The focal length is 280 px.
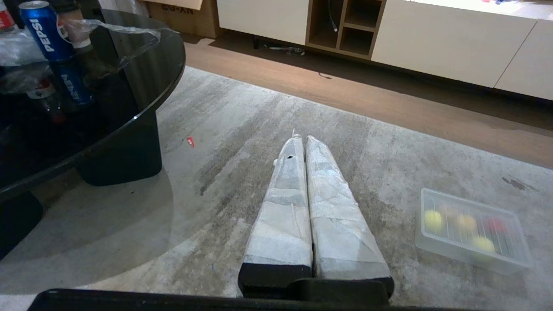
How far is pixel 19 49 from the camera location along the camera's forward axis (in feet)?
2.02

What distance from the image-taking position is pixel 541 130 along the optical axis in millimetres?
1234

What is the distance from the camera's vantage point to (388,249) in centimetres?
79.2

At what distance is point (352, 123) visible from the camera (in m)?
1.22

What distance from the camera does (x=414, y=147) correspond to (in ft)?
3.67

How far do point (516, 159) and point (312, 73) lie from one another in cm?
100.4

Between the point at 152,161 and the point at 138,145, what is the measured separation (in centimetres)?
8.6

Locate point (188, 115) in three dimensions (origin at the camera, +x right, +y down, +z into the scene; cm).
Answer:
(-38.8, -19.5, 122.8)

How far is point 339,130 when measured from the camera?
3.881 ft

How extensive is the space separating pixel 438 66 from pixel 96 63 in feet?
4.57

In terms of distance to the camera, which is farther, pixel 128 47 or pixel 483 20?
pixel 483 20

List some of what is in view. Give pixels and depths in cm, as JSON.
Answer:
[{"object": "box", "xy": [466, 257], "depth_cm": 76.7}]

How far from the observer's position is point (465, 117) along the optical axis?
1292mm

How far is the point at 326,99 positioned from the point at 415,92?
0.49 metres

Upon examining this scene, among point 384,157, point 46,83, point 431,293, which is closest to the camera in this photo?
point 46,83

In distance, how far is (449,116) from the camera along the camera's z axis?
50.72 inches

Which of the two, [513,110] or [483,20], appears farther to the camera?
[513,110]

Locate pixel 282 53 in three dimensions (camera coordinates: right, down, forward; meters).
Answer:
(0.037, -0.662, 1.739)
